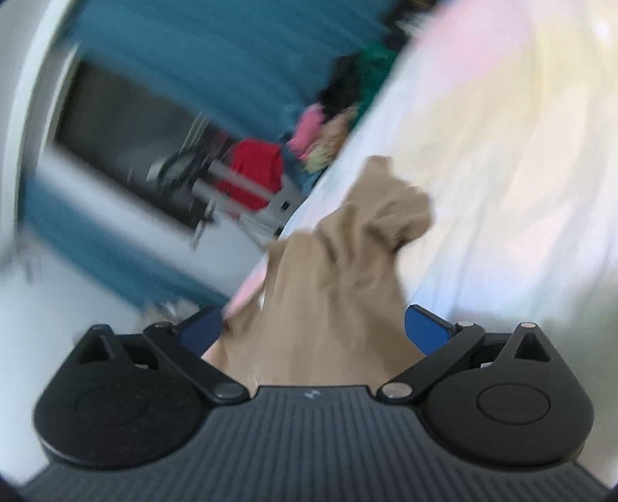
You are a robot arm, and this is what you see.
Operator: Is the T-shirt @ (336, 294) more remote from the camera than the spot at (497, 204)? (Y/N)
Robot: Y
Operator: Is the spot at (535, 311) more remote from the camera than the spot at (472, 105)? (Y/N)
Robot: N
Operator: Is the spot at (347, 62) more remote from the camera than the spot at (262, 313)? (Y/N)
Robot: Y
